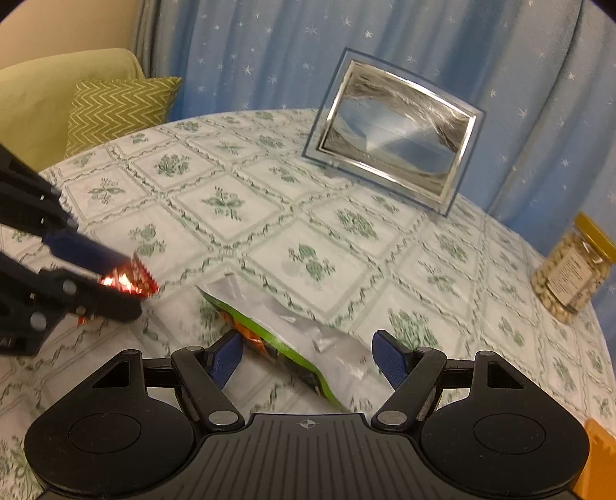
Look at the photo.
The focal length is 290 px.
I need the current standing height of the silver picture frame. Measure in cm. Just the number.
15.8
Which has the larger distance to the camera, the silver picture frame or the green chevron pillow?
green chevron pillow
